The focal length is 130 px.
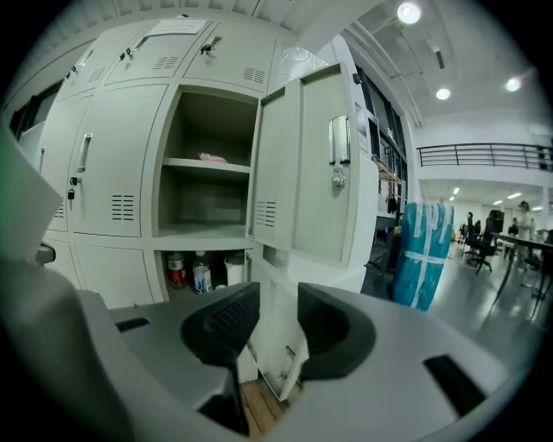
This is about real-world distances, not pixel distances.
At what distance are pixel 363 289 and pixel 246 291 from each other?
1.498 m

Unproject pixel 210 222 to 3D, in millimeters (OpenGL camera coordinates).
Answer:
(-312, -17, -586)

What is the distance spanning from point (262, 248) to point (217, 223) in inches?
12.33

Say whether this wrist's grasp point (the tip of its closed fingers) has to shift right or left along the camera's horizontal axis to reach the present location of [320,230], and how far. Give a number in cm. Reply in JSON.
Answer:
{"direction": "right", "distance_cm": 8.7}

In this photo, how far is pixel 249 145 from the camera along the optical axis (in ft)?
2.100

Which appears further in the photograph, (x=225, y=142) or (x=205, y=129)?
(x=225, y=142)

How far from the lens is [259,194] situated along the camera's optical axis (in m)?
0.339

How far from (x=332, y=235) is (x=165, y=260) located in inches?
20.36

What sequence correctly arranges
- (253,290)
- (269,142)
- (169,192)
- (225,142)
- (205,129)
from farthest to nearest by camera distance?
(225,142), (205,129), (169,192), (269,142), (253,290)

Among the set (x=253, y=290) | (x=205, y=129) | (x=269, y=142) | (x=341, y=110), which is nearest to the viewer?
(x=253, y=290)

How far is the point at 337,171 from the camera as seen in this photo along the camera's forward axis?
0.188 metres

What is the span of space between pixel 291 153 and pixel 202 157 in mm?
265

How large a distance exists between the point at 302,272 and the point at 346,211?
26.7 cm

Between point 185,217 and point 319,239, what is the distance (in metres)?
0.677

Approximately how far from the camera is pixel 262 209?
0.331 metres

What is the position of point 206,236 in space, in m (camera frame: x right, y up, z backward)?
(-0.191, -0.047, -0.331)

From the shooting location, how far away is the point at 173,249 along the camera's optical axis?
0.270 meters

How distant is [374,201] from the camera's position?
0.528 metres

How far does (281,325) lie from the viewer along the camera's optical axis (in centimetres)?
22.2

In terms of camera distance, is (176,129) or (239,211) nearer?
(176,129)

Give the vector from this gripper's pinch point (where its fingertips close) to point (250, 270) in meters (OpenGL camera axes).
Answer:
(-0.066, -0.094, -0.246)

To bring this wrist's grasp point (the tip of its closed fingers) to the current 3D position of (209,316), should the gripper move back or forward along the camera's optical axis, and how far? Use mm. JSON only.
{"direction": "back", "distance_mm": 57}

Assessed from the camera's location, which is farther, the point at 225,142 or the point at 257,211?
the point at 225,142

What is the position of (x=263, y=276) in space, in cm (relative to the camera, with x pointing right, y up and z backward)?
(-2.6, -12.8, -27.3)

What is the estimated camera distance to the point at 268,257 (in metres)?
0.395

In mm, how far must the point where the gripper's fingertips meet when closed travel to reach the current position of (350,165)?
202

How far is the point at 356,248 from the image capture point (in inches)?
19.76
